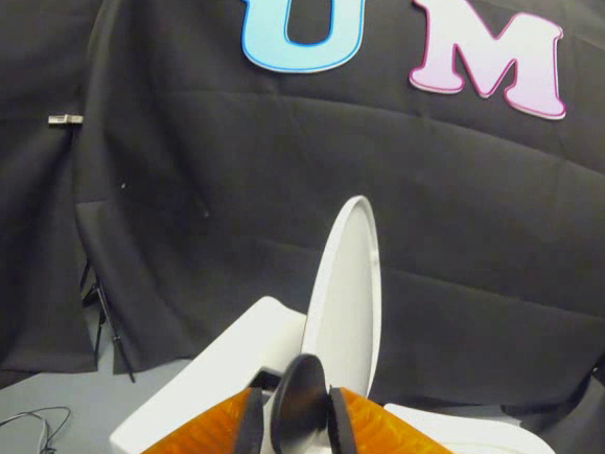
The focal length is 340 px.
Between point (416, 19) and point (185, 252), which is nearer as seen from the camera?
point (416, 19)

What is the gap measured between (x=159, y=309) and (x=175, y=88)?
810 mm

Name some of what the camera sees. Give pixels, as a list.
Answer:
- white ceramic toilet bowl (510, 453)

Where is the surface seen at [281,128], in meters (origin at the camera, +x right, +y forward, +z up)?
(-0.047, 0.757, 0.261)

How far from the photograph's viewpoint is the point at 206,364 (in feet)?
1.162

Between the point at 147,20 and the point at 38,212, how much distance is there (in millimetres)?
763

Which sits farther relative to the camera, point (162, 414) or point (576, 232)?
point (576, 232)

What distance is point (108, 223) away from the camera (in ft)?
3.165

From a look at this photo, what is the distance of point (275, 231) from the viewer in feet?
2.756

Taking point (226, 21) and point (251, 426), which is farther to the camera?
point (226, 21)

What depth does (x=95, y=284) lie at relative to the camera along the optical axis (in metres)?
1.068

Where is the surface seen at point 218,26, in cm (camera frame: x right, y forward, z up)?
(-21.3, 73.1, 60.7)

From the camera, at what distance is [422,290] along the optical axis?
0.765 m

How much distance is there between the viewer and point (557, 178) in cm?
59.2

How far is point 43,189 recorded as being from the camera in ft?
2.755

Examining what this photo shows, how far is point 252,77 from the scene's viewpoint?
0.743 m

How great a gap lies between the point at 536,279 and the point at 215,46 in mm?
1023

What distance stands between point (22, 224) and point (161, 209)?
0.484 metres
